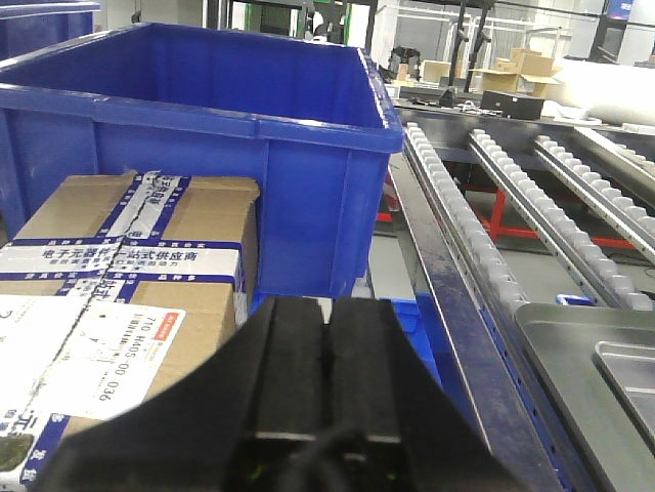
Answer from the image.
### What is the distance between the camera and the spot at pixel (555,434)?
Approx. 351 mm

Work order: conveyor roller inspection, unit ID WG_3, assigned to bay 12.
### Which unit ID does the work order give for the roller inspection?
The work order gives the unit ID as WG_3.

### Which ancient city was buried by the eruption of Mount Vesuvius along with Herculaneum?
Pompeii

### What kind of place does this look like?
A workshop or warehouse area

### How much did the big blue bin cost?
The photo doesn't show what the blue bin cost, so I can't tell.

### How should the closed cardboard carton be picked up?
Support it from underneath or squeeze it evenly from both sides, rather than pulling on the tape.

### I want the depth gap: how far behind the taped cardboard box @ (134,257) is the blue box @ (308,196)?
Approx. 97 mm

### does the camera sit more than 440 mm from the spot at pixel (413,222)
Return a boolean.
True

